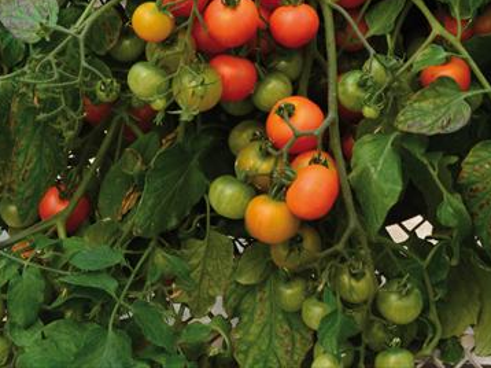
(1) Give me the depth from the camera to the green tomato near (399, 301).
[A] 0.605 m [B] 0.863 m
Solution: B
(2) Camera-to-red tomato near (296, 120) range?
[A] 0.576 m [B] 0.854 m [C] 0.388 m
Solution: B
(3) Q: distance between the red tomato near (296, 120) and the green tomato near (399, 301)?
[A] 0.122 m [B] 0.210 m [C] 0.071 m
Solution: A
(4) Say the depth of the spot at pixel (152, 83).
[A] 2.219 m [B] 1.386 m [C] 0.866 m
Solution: C
